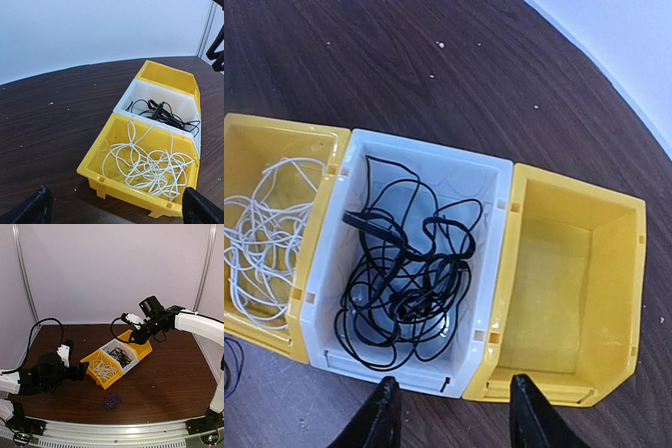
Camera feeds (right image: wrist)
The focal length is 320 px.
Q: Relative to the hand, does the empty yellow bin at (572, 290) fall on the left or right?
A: right
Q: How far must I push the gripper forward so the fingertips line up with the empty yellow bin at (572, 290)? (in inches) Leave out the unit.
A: 6.8
